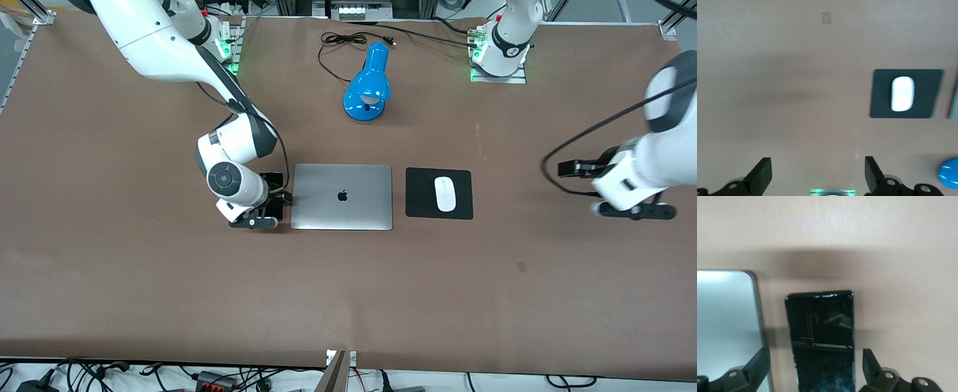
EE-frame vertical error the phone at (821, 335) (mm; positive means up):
18
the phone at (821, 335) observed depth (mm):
163
